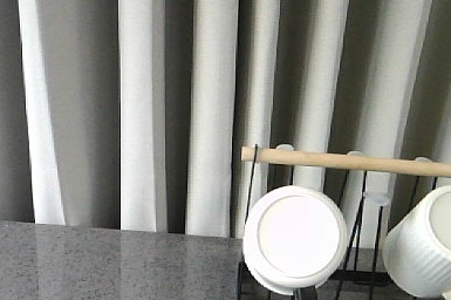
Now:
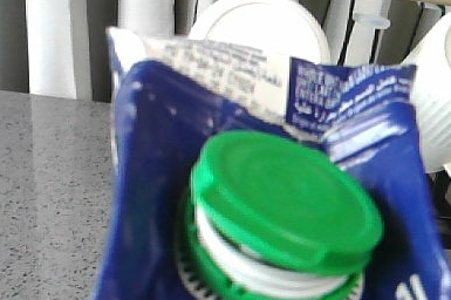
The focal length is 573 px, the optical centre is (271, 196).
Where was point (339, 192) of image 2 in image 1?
out of view
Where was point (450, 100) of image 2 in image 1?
[436, 256]
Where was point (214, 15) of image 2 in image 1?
[264, 205]
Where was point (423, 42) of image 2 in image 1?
[416, 210]
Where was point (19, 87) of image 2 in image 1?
[112, 222]
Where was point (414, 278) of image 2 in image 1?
out of view
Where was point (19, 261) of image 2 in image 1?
out of view
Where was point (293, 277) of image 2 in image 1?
out of view
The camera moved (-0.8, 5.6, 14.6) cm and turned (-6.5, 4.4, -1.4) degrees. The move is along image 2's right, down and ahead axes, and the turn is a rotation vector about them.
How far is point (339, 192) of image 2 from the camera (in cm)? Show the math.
In image 1: out of view, so can't triangulate
Depth ~ 8.7 cm
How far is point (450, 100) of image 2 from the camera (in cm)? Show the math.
In image 1: (436, 256)
Lens distortion: small
Corrected for the turn = (436, 256) rotated by (6.5, -4.4, 1.4) degrees = (388, 194)
Disparity in y = 194 - 100 = 94 px
Pixels from centre = 194 - 196 = -2 px
Depth = (focal length * move down - pixels from centre * move ahead) / disparity = (573 * 5.6 - (-2) * 14.6) / 94 = (3208.8 - (-29.2)) / 94 = 3238 / 94 = 34.4 cm
